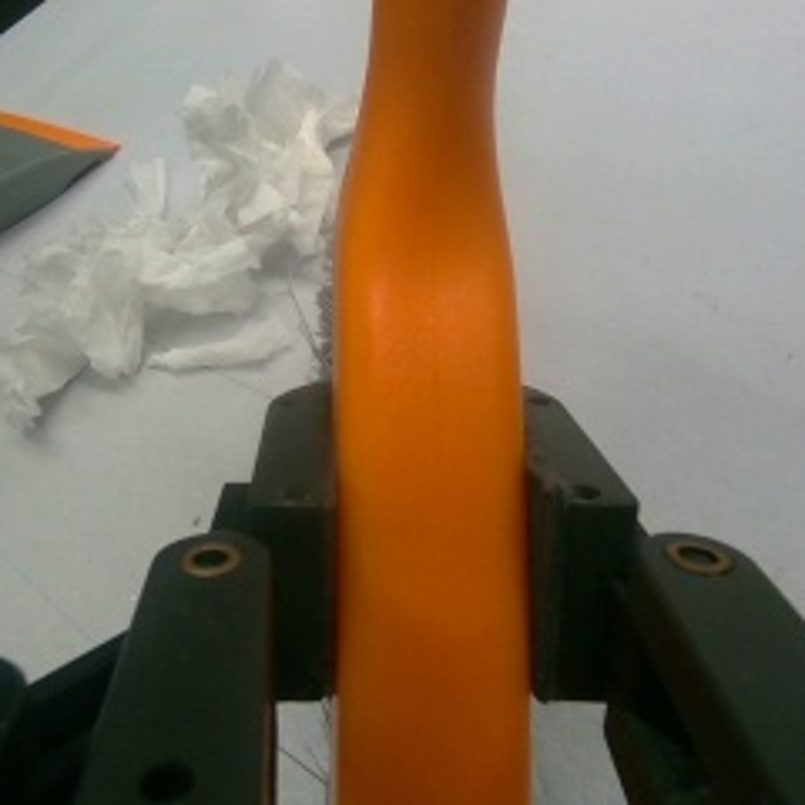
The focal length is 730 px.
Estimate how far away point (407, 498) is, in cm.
8.0
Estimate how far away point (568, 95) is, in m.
0.295
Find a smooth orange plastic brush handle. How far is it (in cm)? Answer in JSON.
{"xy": [431, 669], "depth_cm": 7.6}
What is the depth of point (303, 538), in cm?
7.5
